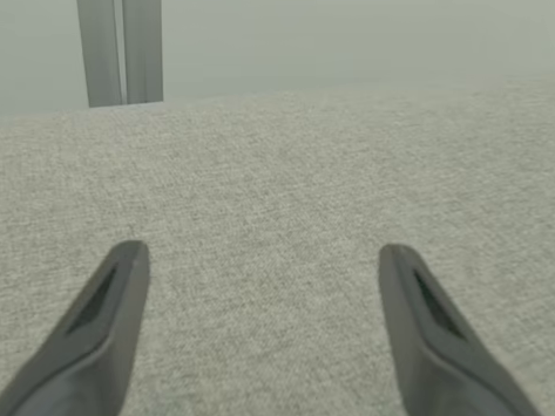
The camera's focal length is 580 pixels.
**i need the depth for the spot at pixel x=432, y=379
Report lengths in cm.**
Approximately 8.0 centimeters.

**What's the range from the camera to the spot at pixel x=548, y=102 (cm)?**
Approximately 31.4 centimeters.

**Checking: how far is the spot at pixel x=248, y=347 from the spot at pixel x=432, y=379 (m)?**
Approximately 0.060 meters.

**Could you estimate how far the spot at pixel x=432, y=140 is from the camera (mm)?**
Approximately 249 millimeters.

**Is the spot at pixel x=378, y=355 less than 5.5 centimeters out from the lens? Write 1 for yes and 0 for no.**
0

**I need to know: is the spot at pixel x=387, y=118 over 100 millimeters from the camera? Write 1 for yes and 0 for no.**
1

